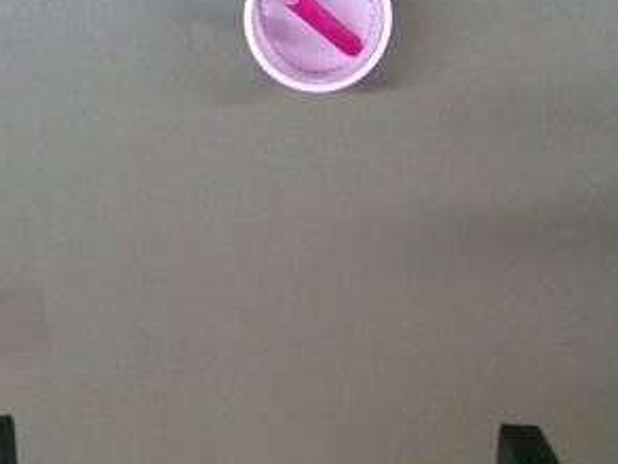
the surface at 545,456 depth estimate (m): 0.14
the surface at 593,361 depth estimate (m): 0.65
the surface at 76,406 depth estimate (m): 0.67
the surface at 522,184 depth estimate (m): 0.61
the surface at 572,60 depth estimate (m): 0.59
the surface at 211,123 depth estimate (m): 0.60
